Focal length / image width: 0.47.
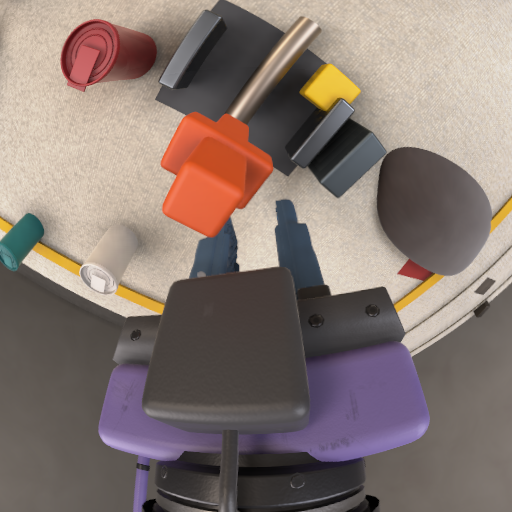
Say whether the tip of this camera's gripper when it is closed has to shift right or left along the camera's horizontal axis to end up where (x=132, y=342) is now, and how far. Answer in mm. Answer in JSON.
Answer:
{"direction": "left", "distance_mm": 42}

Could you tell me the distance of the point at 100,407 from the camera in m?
1.216

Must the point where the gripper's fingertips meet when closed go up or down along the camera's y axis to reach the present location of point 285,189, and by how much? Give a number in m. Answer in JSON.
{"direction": "up", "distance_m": 0.031}

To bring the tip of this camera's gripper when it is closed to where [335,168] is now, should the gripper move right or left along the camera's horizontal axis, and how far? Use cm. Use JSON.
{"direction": "right", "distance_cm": 4.6}

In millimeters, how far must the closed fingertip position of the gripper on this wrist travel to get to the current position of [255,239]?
61

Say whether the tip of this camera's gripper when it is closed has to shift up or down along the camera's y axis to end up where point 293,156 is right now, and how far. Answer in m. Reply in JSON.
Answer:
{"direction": "up", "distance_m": 0.037}

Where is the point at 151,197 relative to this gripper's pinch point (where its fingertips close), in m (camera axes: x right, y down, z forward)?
(-0.088, -0.027, 0.029)

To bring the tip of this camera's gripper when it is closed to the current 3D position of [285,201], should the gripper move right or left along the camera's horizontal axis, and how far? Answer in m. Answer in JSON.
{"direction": "right", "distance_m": 0.018}

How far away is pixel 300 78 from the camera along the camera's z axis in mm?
128

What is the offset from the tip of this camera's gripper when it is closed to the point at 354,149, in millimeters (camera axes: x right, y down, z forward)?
(56, -38, -38)

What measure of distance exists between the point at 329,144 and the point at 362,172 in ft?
0.092

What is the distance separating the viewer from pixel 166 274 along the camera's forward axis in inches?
9.69

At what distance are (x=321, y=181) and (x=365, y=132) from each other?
1.58 inches

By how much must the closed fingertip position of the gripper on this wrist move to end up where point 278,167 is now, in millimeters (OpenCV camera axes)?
(17, -45, 16)

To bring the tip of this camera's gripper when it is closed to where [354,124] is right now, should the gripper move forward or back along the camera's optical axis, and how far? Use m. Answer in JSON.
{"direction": "back", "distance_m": 0.033}

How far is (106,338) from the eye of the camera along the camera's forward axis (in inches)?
62.82

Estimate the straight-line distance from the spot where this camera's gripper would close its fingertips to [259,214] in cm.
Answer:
4.5

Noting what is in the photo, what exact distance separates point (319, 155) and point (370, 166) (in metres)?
0.033

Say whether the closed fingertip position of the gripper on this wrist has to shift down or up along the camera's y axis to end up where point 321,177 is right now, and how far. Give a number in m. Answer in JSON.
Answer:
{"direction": "up", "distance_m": 0.024}

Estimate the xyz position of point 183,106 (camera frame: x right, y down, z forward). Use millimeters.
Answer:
(-50, -104, 139)
